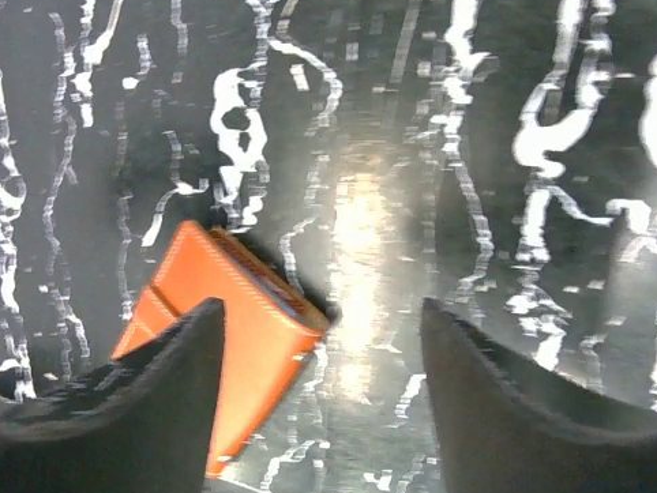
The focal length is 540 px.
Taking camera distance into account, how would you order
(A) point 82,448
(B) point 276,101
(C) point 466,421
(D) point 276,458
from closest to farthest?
1. (A) point 82,448
2. (C) point 466,421
3. (B) point 276,101
4. (D) point 276,458

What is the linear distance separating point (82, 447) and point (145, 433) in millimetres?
21

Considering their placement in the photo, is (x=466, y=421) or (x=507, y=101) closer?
(x=466, y=421)

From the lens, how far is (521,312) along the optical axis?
0.20 metres

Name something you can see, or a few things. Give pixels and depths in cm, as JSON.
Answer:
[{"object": "card holder", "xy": [241, 324], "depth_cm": 23.2}]

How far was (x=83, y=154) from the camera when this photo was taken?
27.5 cm

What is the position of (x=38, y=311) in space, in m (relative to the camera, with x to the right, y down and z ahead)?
(-0.169, 0.038, 0.310)

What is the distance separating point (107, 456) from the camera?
6.9 cm

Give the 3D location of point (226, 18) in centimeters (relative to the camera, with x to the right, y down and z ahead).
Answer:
(-4.4, -9.8, 22.9)

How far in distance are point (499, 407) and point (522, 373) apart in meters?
0.01

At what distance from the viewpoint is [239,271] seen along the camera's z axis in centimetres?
22.8

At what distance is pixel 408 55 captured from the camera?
7.92 inches

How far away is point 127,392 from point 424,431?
0.17 meters

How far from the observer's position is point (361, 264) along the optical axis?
0.734 feet

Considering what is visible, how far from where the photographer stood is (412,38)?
0.654ft

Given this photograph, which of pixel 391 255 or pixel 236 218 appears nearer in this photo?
pixel 391 255

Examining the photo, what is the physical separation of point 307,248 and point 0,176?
0.20 metres

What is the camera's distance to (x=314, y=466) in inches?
9.90
